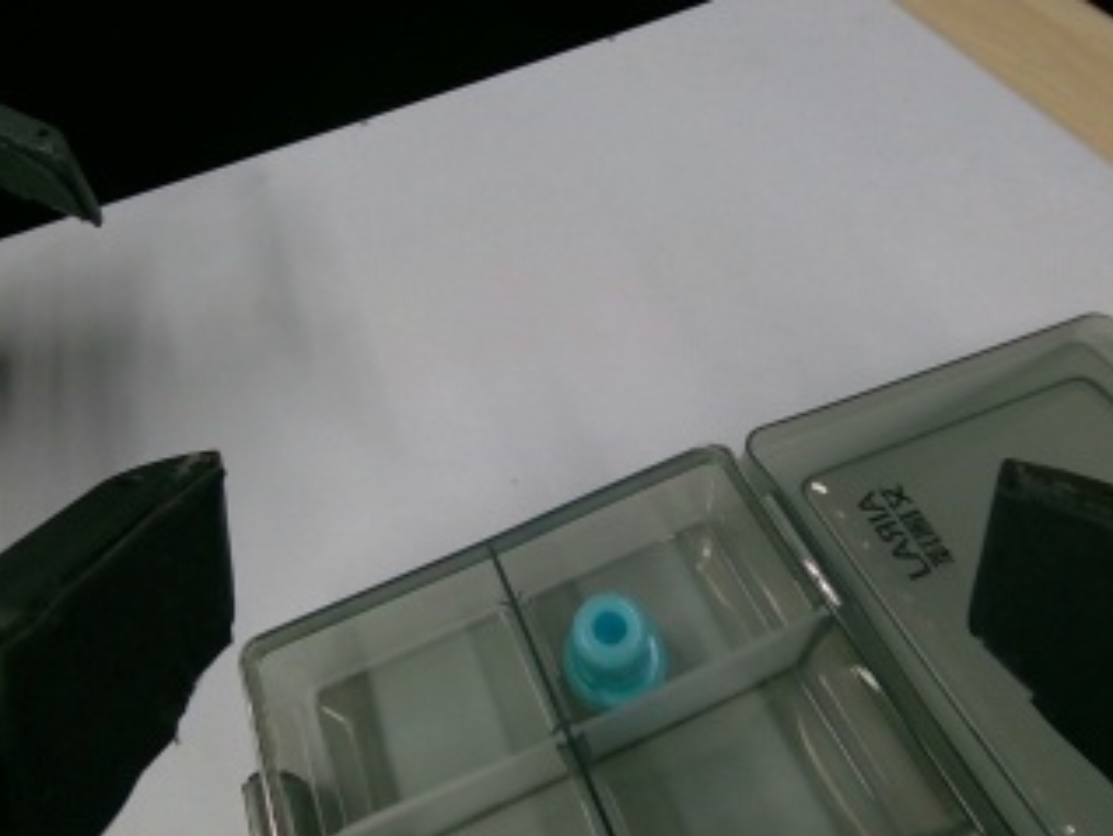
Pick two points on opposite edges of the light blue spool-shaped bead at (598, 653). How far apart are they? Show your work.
Physical span ~ 2.4 cm
Opposite edges: (565, 670), (653, 626)
Span in pixels = sqrt((653 - 565)**2 + (670 - 626)**2) = 98 px
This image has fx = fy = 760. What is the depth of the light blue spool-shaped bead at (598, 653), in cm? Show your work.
Depth = focal length * physical span / span in pixels = 760 * 2.4 / 98 = 18.6 cm
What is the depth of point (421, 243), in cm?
30.6
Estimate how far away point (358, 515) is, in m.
0.242
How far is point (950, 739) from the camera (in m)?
0.157
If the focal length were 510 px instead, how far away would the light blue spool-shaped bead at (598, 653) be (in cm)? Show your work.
Depth = focal length * physical span / span in pixels = 510 * 2.4 / 98 = 12.5 cm
